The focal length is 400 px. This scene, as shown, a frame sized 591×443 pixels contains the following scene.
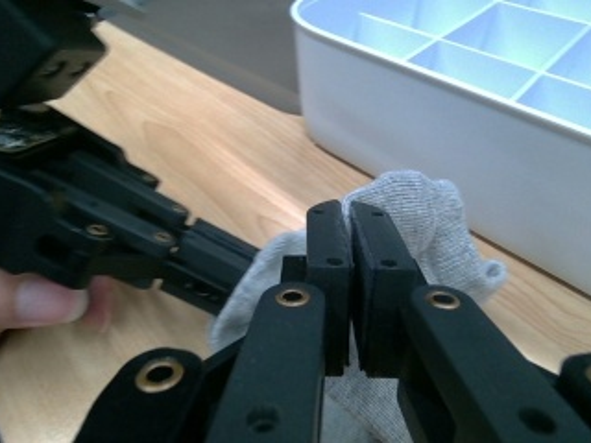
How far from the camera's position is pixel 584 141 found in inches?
5.28

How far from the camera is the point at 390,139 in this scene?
0.205 metres

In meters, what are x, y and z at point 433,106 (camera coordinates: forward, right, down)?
(0.173, 0.060, -0.051)

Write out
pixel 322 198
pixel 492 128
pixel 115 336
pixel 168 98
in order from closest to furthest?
pixel 492 128
pixel 115 336
pixel 322 198
pixel 168 98

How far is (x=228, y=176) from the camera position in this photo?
0.245 m

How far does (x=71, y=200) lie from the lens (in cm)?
12.6

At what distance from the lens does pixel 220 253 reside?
0.489 ft

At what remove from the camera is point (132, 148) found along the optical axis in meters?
0.269

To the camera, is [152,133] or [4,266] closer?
[4,266]

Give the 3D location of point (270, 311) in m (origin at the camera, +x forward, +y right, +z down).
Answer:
(0.066, -0.004, 0.015)

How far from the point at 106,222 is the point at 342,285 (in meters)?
0.086

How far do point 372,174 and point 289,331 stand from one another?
18.3 cm

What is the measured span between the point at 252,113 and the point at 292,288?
0.236 m

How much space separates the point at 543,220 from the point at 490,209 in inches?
0.93

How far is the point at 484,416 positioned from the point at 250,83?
303 mm

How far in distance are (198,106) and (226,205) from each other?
10.8cm

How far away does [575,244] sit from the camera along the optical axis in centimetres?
16.3

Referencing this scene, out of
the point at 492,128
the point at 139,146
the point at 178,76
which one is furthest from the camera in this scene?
the point at 178,76

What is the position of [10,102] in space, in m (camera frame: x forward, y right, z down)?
(0.128, -0.089, -0.037)

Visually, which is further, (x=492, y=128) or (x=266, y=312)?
(x=492, y=128)

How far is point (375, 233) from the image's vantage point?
88 millimetres

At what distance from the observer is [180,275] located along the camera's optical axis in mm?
146
